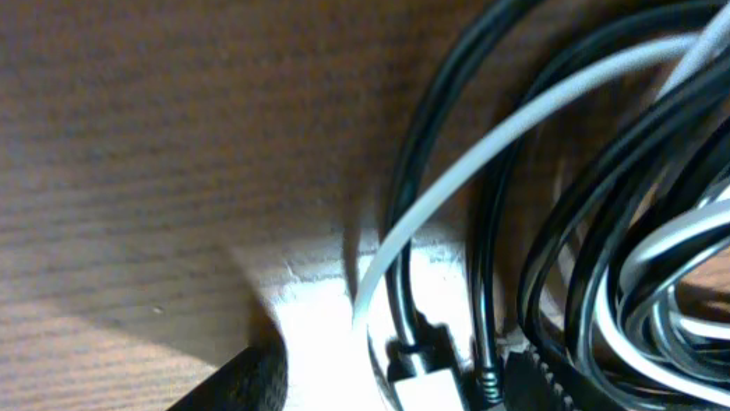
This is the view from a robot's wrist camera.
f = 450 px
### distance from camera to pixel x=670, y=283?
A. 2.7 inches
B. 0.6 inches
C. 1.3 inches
A

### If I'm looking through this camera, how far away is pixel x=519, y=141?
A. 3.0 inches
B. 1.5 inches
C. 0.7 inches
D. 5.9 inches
A

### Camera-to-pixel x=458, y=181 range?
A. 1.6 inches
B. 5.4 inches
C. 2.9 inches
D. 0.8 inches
C

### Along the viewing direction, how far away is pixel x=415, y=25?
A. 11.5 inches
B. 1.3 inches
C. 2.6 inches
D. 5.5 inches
C

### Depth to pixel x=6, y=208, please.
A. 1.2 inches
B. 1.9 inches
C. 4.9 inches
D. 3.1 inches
D

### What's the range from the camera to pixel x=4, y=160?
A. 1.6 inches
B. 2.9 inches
B

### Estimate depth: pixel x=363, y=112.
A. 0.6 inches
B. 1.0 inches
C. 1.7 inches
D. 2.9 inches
D

